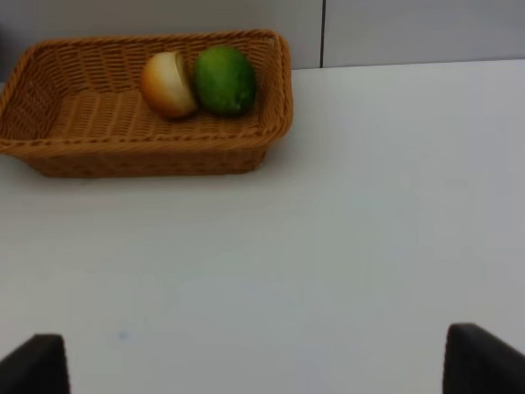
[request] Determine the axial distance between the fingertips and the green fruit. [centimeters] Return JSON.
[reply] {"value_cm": 43.5}
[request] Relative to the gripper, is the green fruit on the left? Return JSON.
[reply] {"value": true}
